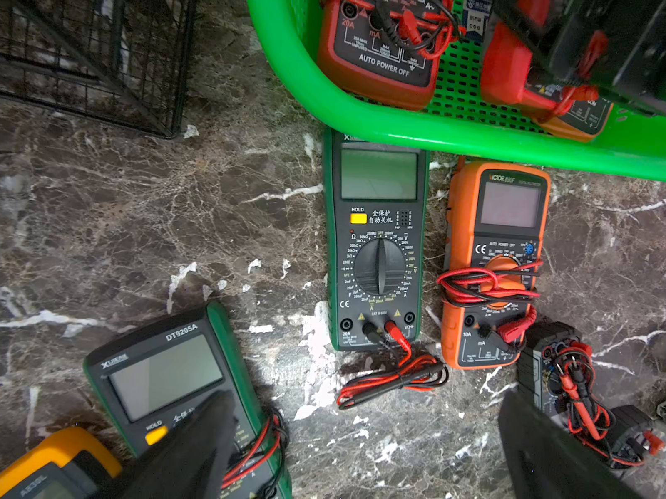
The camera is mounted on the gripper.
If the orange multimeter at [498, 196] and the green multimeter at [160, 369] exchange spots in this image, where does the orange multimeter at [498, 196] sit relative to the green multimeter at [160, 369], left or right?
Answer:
left
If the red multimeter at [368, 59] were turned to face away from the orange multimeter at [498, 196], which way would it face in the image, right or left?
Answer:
left
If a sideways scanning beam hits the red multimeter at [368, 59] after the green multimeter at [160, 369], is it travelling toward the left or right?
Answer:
right
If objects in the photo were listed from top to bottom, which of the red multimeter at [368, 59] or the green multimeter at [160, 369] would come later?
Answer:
the green multimeter
